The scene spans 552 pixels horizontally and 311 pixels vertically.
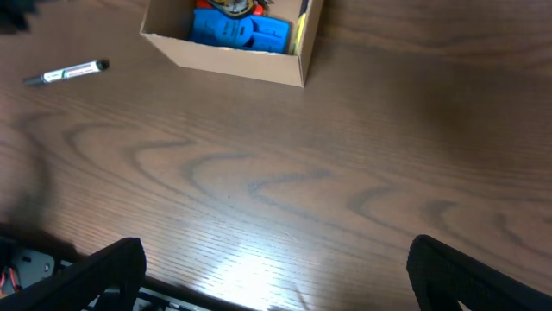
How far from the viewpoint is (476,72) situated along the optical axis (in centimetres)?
35.9

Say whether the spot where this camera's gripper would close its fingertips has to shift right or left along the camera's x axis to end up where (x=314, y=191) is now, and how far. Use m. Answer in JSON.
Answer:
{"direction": "right", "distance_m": 0.055}

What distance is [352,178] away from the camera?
367 millimetres

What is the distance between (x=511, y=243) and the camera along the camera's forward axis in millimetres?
333

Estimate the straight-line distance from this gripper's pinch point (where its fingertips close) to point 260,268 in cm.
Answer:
30.2

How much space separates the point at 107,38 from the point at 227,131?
0.255m

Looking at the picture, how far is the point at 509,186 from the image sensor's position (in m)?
0.340

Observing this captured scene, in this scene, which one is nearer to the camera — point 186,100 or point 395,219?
point 395,219

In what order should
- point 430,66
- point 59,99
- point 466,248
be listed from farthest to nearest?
1. point 59,99
2. point 430,66
3. point 466,248

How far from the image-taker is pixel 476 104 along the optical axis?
35.5 cm

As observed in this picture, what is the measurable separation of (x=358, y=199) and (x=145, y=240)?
0.303 meters

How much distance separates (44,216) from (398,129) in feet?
1.758

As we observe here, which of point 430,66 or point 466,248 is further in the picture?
point 430,66

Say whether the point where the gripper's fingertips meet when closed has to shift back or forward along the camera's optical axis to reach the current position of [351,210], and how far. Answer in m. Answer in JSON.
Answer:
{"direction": "forward", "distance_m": 0.269}

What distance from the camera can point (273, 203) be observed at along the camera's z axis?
378mm

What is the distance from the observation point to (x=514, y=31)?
0.357 m

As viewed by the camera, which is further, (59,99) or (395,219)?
(59,99)

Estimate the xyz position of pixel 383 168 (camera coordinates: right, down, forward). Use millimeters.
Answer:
(143, 18, 363)

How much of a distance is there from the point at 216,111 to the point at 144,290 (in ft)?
0.865

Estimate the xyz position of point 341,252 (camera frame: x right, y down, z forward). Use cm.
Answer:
(8.7, 12.6, 36.0)

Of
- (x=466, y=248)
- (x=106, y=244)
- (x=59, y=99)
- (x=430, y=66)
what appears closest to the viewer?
(x=466, y=248)

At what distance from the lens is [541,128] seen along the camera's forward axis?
1.121 ft

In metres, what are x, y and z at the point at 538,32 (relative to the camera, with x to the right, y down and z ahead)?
(0.337, -0.155, 0.353)

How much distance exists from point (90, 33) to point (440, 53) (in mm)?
526

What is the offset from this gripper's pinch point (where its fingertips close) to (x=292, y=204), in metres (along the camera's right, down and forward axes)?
(0.026, 0.032, 0.280)

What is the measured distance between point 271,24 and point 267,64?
89 millimetres

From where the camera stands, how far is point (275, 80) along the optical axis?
0.384m
